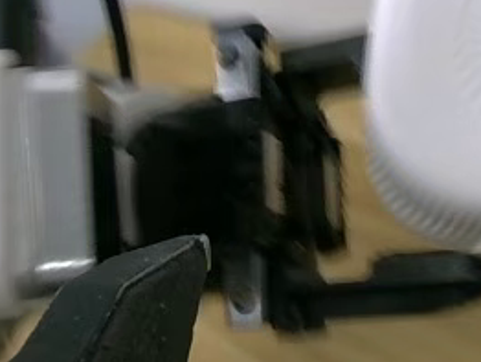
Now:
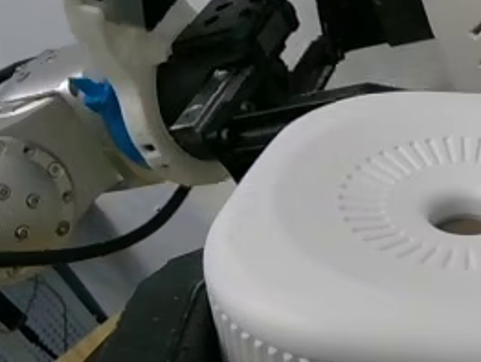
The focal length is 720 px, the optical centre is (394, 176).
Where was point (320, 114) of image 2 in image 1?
moved
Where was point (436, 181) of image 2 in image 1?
moved
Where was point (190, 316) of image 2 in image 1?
on the gripper
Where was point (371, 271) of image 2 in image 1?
moved
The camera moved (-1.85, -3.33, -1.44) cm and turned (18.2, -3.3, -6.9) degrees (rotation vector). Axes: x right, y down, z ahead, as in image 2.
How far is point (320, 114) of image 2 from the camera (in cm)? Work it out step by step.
In image 1: it moved, so can't triangulate
Estimated depth ≈ 10.4 cm
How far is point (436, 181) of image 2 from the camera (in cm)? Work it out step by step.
In image 1: it moved, so can't triangulate
Estimated depth ≈ 8.9 cm
